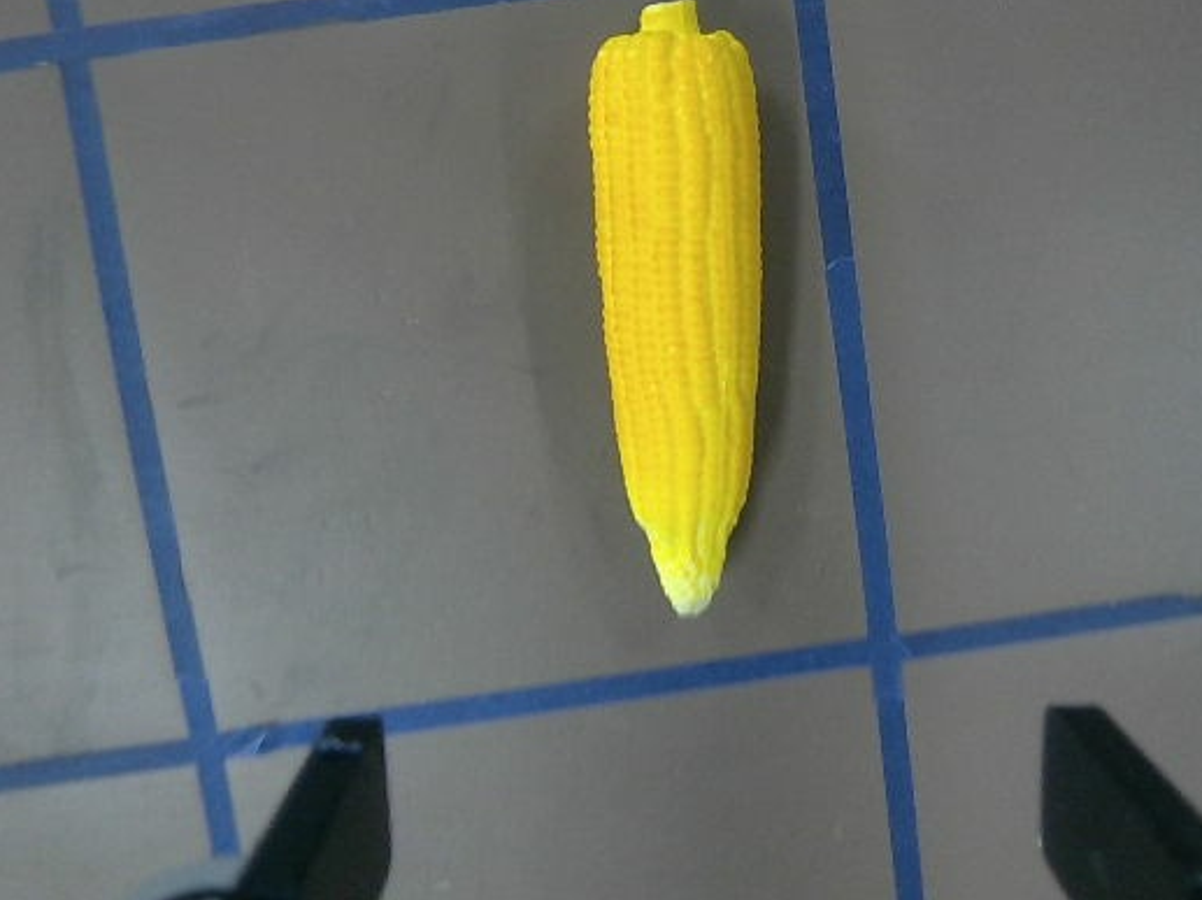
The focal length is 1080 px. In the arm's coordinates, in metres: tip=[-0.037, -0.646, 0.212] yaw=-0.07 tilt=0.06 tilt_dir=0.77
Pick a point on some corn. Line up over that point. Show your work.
Corn: pixel (673, 110)
Where the gripper would land: (649, 505)
Offset right in the image ≈ 0.008 m
Offset up in the image ≈ 0.117 m
Image right, in the arm's axes = (cos(yaw), sin(yaw)) = (cos(-0.07), sin(-0.07)) = (0.998, -0.070)
Image up, in the arm's axes = (-sin(yaw), cos(yaw)) = (0.070, 0.998)
Move = offset right × image right + offset up × image up = 0.008 × (0.998, -0.070) + 0.117 × (0.070, 0.998) = (0.016, 0.116) m
Goal = tip + move = (-0.037, -0.646) + (0.016, 0.116) = (-0.021, -0.530) m
Length of the move = √(0.016² + 0.116²) = 0.117 m
Lined up before the move (within 0.02 m)? 0.117 ≥ 0.02, so no
